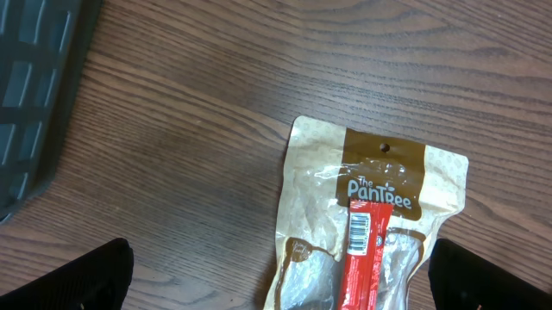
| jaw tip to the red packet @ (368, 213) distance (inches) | 5 |
